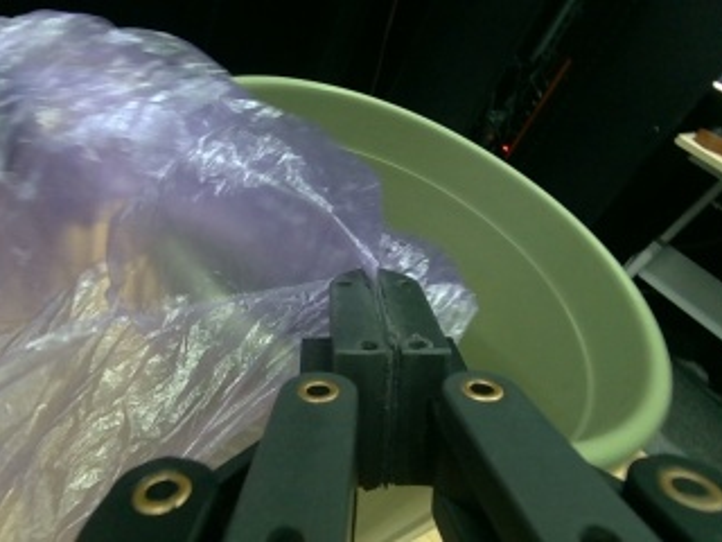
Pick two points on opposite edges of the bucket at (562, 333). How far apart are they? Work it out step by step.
Actual size ≈ 21.4 cm
Edge pixels: (312, 82), (657, 427)
Size in pixels = √((657 − 312)² + (427 − 82)²) = 488 px
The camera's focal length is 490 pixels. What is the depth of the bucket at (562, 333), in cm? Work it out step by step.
Depth = focal length × actual size ÷ size in pixels = 490 × 21.4 ÷ 488 = 21.5 cm
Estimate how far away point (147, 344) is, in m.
0.138
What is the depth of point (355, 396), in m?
0.070
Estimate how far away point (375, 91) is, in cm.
160.8
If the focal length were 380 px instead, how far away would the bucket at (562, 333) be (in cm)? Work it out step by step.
Depth = focal length × actual size ÷ size in pixels = 380 × 21.4 ÷ 488 = 16.7 cm
